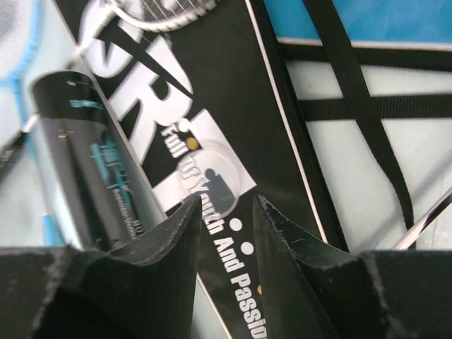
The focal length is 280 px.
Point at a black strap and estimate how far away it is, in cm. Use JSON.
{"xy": [353, 106], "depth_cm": 22.0}
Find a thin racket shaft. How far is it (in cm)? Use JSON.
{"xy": [427, 222], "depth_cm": 18.6}
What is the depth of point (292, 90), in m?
0.230
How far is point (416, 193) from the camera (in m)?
0.207
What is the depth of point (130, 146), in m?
0.302
